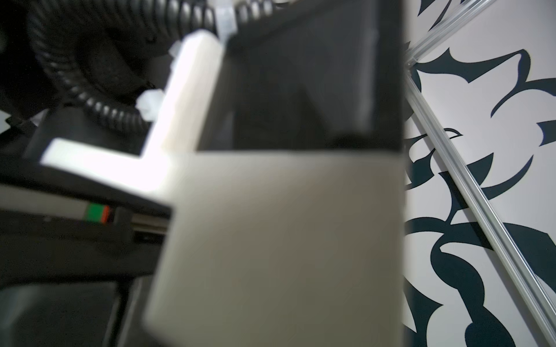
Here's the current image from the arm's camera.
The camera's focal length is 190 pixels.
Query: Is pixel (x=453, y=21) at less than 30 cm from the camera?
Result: No.
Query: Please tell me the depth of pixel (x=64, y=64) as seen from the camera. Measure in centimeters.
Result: ~6.3 cm.
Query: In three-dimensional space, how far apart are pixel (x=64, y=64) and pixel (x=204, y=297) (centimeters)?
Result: ~8.4 cm.
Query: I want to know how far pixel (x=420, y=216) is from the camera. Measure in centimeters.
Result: ~52.5 cm.
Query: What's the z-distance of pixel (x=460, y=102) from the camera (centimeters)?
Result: ~48.6 cm.
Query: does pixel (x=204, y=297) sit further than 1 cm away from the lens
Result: Yes.
